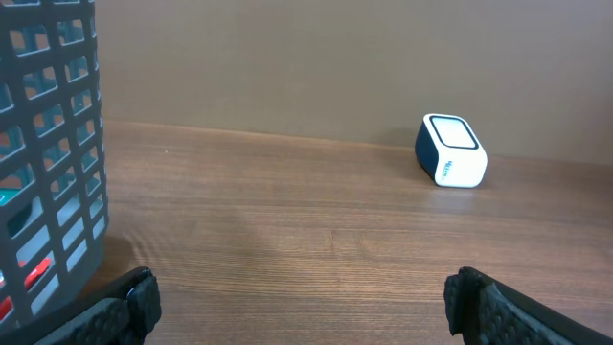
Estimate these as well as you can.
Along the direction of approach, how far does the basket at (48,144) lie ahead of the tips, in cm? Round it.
11 cm
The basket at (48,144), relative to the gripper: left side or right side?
left
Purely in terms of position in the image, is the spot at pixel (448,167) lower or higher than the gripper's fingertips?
higher
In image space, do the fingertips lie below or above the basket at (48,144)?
below
